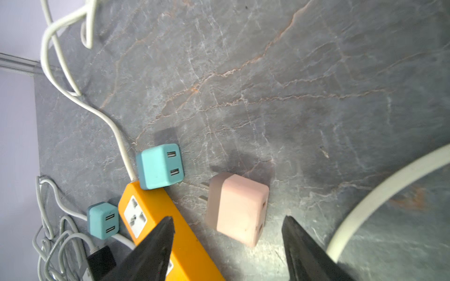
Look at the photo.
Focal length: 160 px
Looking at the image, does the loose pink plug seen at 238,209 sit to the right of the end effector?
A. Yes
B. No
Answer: A
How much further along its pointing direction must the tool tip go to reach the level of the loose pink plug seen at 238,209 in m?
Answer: 0.020 m
